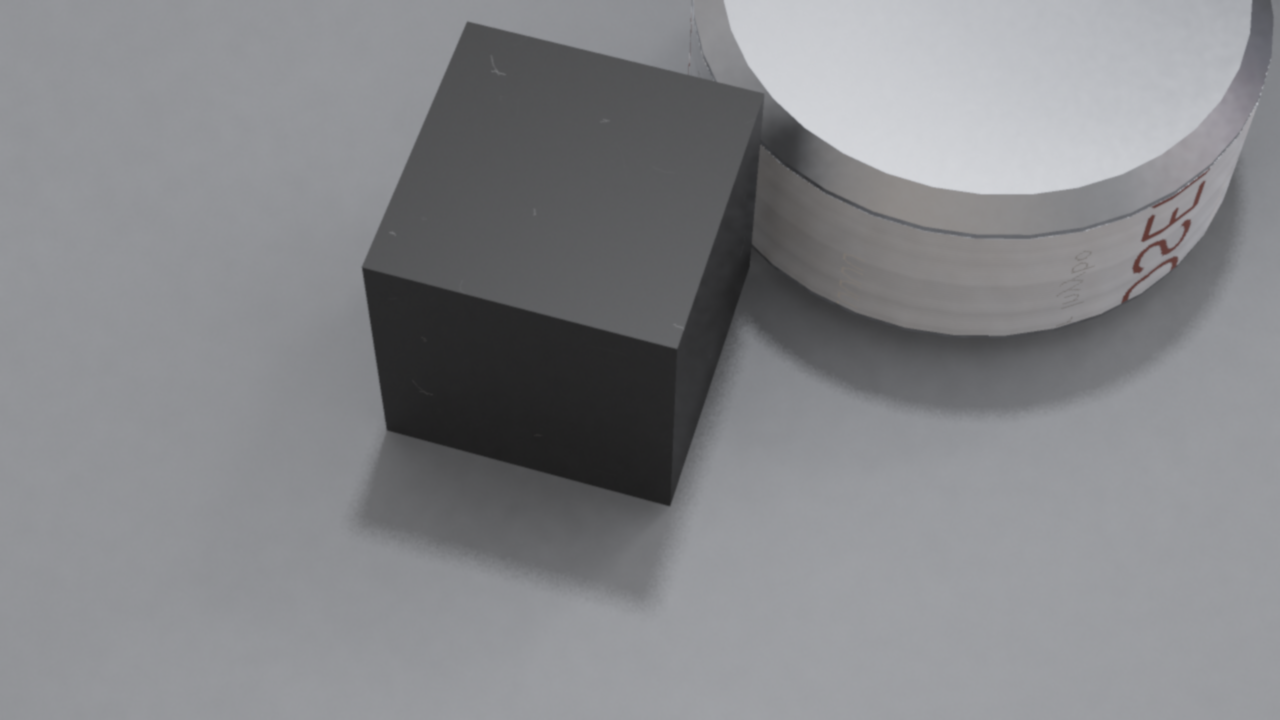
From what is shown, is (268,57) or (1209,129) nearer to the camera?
(1209,129)

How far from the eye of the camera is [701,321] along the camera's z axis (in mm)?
339

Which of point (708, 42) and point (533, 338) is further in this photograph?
point (708, 42)

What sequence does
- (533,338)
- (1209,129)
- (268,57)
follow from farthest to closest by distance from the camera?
(268,57)
(1209,129)
(533,338)

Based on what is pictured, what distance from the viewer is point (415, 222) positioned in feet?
1.088

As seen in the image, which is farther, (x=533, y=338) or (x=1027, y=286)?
(x=1027, y=286)

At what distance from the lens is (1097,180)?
0.346 metres

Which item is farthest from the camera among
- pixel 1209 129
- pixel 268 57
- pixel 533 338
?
pixel 268 57

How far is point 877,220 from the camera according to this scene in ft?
1.145

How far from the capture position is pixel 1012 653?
0.347 metres

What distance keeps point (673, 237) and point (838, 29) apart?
49 millimetres

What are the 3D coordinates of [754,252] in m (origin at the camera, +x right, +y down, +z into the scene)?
(0.017, -0.016, 0.381)

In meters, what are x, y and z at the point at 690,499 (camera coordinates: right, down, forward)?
(0.007, 0.020, 0.359)

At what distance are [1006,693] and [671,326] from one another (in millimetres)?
71

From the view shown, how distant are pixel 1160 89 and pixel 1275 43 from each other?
0.058 meters

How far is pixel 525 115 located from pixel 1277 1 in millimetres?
139

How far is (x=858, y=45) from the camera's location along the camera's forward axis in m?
0.358

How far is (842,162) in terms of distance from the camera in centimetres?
34.8

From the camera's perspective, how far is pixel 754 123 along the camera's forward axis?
1.118 feet

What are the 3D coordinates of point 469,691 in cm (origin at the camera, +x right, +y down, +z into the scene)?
(-2.3, 4.5, 34.3)

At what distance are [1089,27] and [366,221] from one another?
0.112 m

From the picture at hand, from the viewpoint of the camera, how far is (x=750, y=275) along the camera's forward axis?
37.9 centimetres

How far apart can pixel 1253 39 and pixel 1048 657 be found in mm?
94
